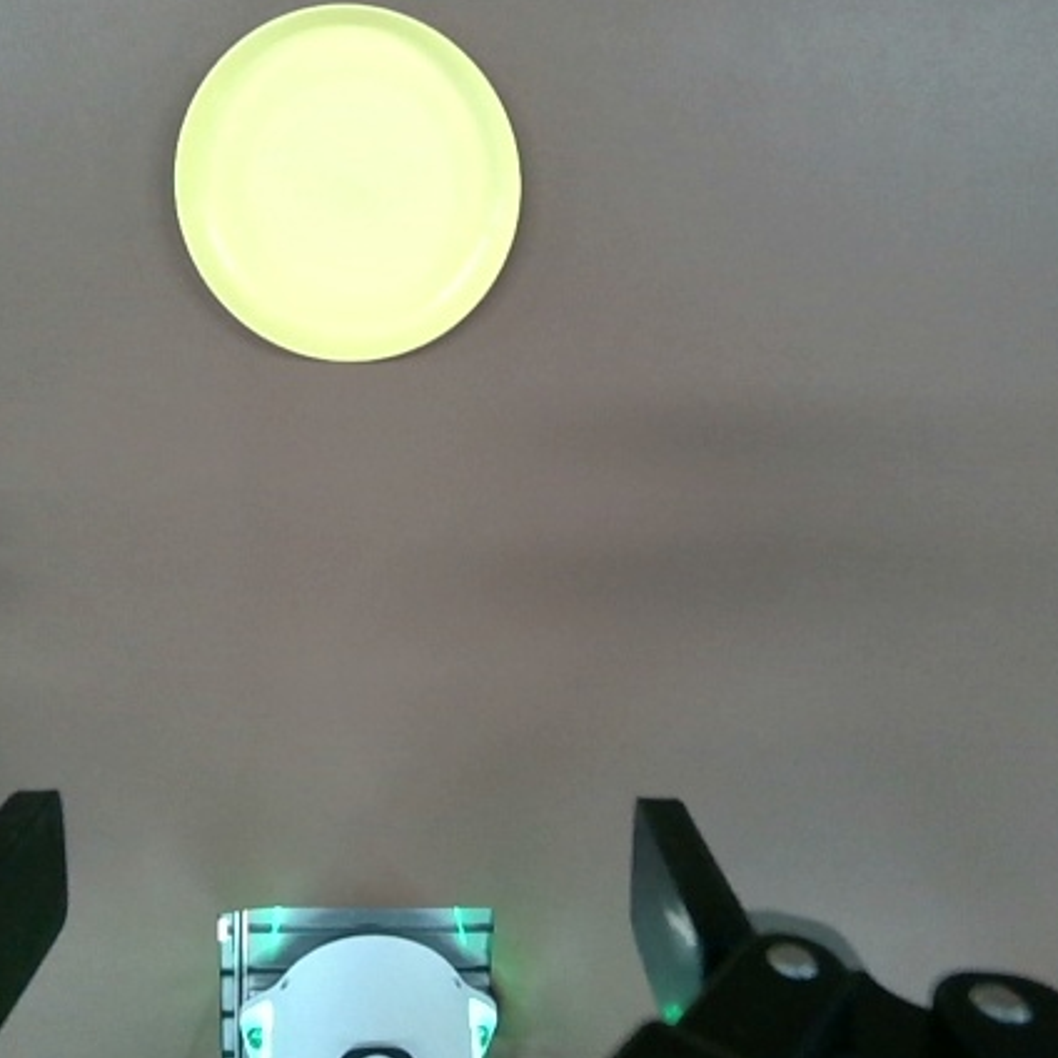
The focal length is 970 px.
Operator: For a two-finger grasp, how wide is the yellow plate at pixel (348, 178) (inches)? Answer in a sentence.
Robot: The yellow plate at pixel (348, 178) is roughly 7.3 inches across.
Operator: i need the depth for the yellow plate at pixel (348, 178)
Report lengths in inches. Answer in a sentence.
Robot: Along the camera's viewing axis, the yellow plate at pixel (348, 178) is 20.7 inches out.
